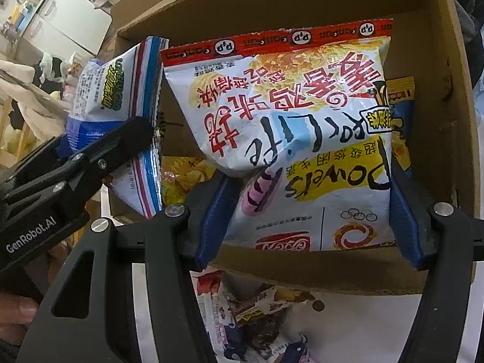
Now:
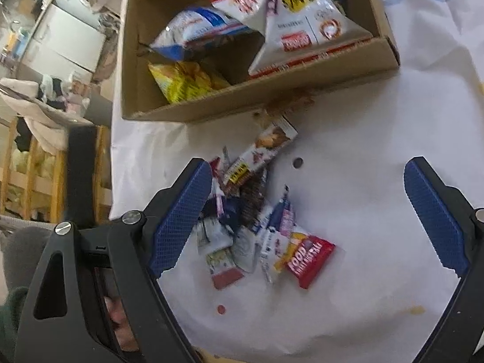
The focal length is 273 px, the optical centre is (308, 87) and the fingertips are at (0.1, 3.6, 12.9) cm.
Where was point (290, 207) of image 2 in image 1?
[307, 352]
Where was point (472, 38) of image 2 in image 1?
out of view
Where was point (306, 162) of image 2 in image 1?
[327, 307]
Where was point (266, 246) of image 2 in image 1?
out of view
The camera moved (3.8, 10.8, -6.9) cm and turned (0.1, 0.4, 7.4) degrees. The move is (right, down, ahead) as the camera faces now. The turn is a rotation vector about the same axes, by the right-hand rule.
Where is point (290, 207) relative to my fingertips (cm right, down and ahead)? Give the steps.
Match in image 1: (307, 352)
Lens distortion: too large to triangulate
Depth ≈ 20.4 cm
Right of the camera ≈ -1.4 cm
Down from the camera ≈ 9.7 cm
From the fingertips = (right, down, depth) - fingertips = (-1.4, 9.7, 20.4) - (0.1, 3.6, 12.9) = (-1.5, 6.1, 7.5) cm
If I closed now, would that point be between the fingertips? no
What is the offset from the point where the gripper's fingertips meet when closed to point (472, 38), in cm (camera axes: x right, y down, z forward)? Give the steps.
Match in image 1: out of view, so can't triangulate
Depth ≈ 19.9 cm
Right of the camera ≈ 14.0 cm
Down from the camera ≈ -4.2 cm
From the fingertips = (right, down, depth) - fingertips = (14.0, -4.2, 19.9) - (0.1, 3.6, 12.9) = (13.9, -7.8, 7.0) cm
If I closed now, would that point be between the fingertips? no
